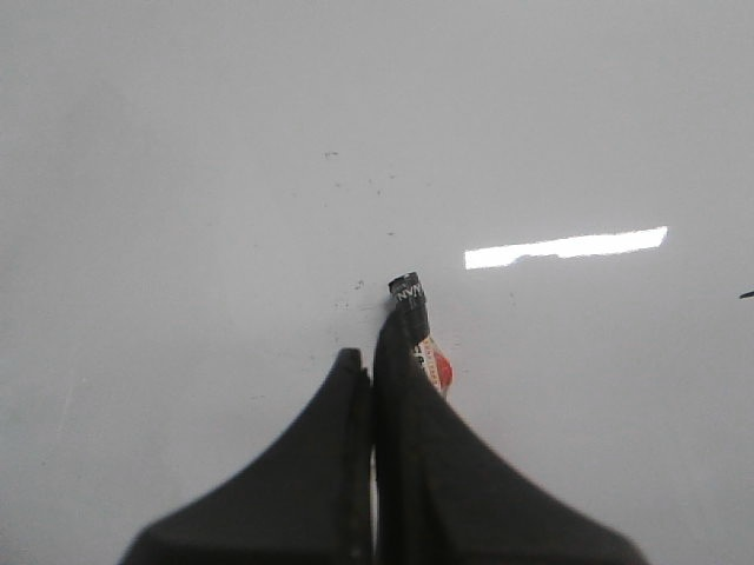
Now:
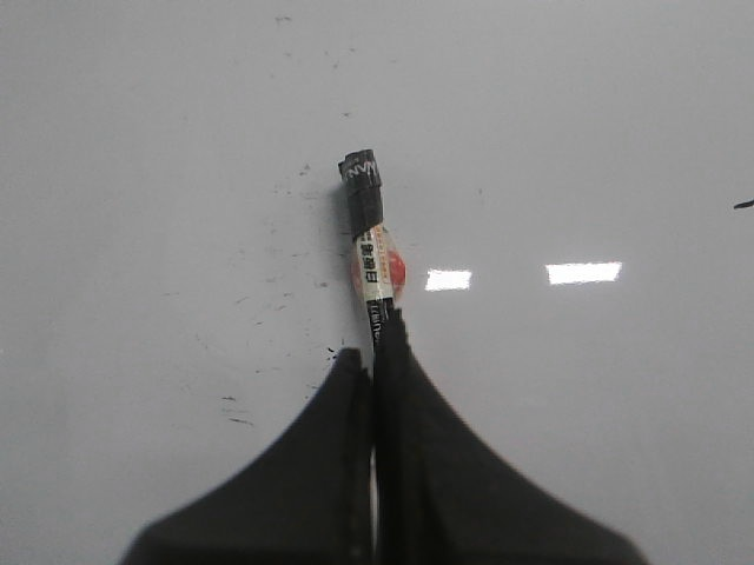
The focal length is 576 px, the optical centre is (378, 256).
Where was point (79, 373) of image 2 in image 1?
[189, 466]
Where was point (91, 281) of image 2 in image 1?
[191, 390]
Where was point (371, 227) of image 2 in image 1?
[420, 341]
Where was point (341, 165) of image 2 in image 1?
[390, 285]
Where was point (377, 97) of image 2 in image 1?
[416, 217]
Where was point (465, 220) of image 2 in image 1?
[500, 321]
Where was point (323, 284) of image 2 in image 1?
hidden
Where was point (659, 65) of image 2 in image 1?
[666, 172]
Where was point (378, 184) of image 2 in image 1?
[424, 301]
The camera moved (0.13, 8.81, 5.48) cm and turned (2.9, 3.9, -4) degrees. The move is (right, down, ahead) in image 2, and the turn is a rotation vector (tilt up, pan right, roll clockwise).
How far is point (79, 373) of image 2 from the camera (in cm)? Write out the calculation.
In image 1: (189, 466)
Lens distortion: small
With the camera's turn undone = (189, 466) rotated by (-2.9, -3.9, 4) degrees = (124, 490)
Parallax in y = 490 − 373 = 117 px
Pixels from centre = 490 − 256 = 234 px
Depth = (focal length × move down − pixels from centre × move ahead) / parallax = (576 × 8.81 − 234 × 5.48) / 117 = (5074.56 − 1282.32) / 117 = 3792.24 / 117 = 32.4 cm
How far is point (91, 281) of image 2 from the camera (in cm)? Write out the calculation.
In image 1: (191, 390)
Lens distortion: small
With the camera's turn undone = (191, 390) rotated by (-2.9, -3.9, 4) degrees = (133, 410)
Parallax in y = 410 − 281 = 129 px
Pixels from centre = 410 − 256 = 154 px
Depth = (focal length × move down − pixels from centre × move ahead) / parallax = (576 × 8.81 − 154 × 5.48) / 129 = (5074.56 − 843.92) / 129 = 4230.64 / 129 = 32.8 cm
